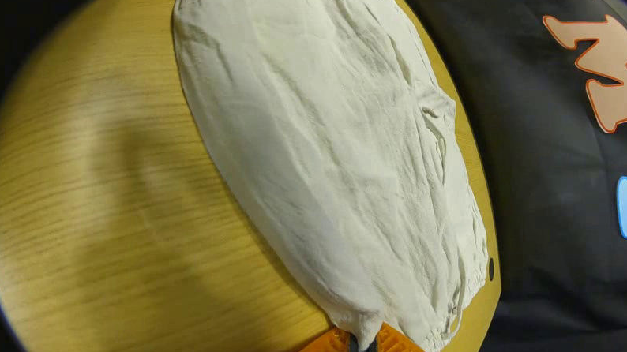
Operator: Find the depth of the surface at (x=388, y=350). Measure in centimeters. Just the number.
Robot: 8.8
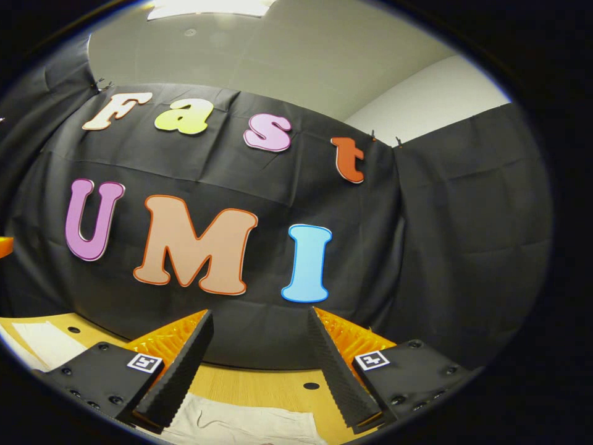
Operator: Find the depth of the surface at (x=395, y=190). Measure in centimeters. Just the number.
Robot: 105.0
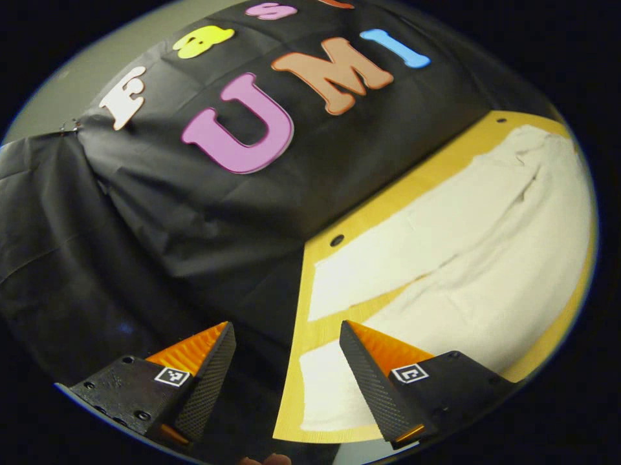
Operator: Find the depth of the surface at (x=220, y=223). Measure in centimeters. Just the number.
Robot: 62.4
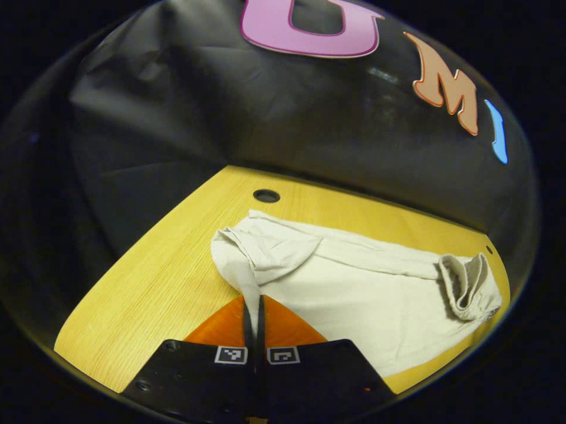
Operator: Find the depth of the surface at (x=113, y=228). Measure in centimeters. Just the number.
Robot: 38.2
